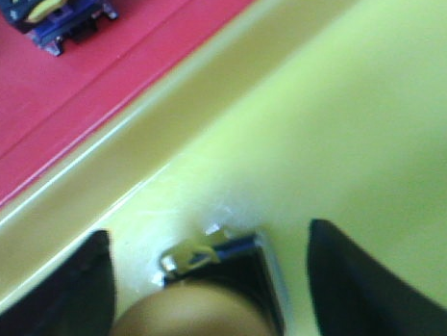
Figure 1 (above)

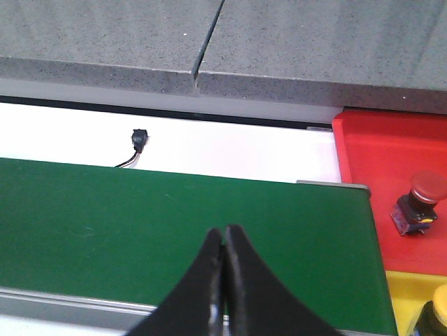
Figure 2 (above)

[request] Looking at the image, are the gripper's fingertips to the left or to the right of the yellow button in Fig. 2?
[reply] left
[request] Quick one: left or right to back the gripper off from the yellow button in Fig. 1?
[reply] right
